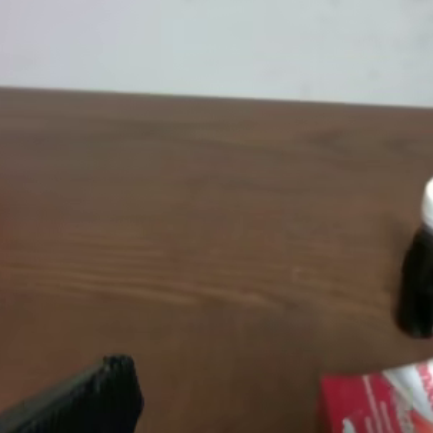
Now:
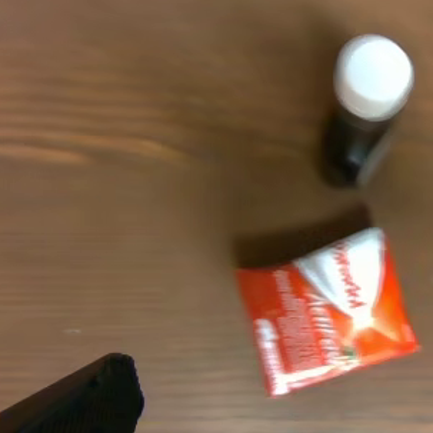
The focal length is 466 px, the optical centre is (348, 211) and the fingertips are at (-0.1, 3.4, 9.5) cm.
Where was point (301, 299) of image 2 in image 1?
[385, 403]
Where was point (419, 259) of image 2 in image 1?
out of view
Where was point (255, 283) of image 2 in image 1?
[343, 385]
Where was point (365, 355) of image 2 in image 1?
out of view
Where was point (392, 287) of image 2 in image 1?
out of view
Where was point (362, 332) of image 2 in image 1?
out of view
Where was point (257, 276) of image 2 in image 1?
[347, 379]
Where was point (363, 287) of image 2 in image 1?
out of view
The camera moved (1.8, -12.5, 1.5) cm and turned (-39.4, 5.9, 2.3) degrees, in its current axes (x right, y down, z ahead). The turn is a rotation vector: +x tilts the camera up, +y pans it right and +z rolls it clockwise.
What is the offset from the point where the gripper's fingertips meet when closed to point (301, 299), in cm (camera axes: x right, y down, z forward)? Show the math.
Match in image 1: (385, 403)
Lens distortion: small
Corrected for the turn = (385, 403) rotated by (39.4, -5.9, -2.3) degrees = (335, 68)
Shift in y = 68 - 299 = -231 px
Pixels from centre = 68 - 211 = -143 px
Depth = (focal length * move down - pixels from centre * move ahead) / shift = (466 * (-12.5) - (-143) * 1.5) / (-231) = (-5825 - (-214.5)) / (-231) = -5610.5 / (-231) = 24.3 cm
Right of the camera = (x - centre x) * depth / focal length = (301 - 348) * 24.3 / 466 = -2.5 cm
Down from the camera = (y - centre y) * depth / focal length = (299 - 211) * 24.3 / 466 = 4.6 cm
Offset = (right, down, depth) - fingertips = (-2.5, 4.6, 24.3) - (-0.1, 3.4, 9.5) = (-2.4, 1.2, 14.8) cm
Would closing now pinch that exact spot? no
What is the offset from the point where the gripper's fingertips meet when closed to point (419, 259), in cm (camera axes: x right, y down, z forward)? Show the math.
Match in image 1: out of view, so can't triangulate
Depth by eye: about 29.1 cm
Right of the camera = (x - centre x) * depth / focal length = (419 - 348) * 29.1 / 466 = 4.4 cm
Down from the camera = (y - centre y) * depth / focal length = (259 - 211) * 29.1 / 466 = 3.0 cm
Offset = (right, down, depth) - fingertips = (4.4, 3.0, 29.1) - (-0.1, 3.4, 9.5) = (4.5, -0.4, 19.6) cm
Would closing now pinch that exact spot? no
